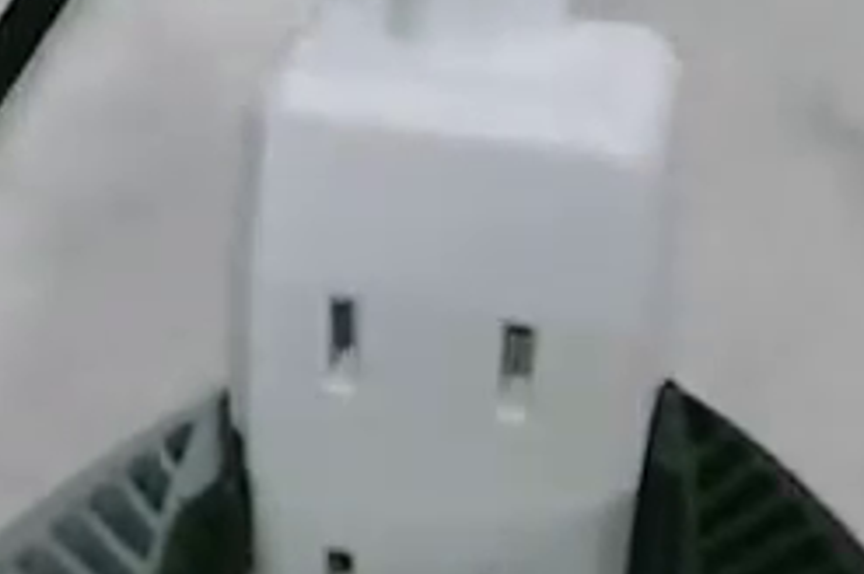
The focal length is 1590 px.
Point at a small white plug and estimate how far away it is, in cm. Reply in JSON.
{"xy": [449, 309], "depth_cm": 10.8}
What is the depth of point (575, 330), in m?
0.107
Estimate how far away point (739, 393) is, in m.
0.161
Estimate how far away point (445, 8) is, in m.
0.107
